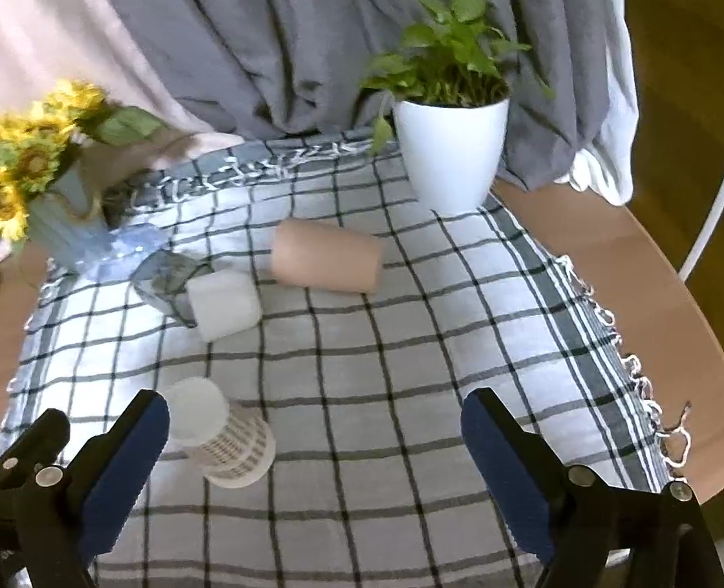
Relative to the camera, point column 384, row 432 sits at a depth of 32.4 centimeters.
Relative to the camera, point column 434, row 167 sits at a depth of 44.4 centimeters.
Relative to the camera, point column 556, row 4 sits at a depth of 31.3 centimeters.
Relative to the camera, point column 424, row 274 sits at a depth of 43.5 centimeters.
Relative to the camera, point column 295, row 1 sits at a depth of 37.9 centimeters.
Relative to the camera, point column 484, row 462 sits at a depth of 10.1 centimeters.
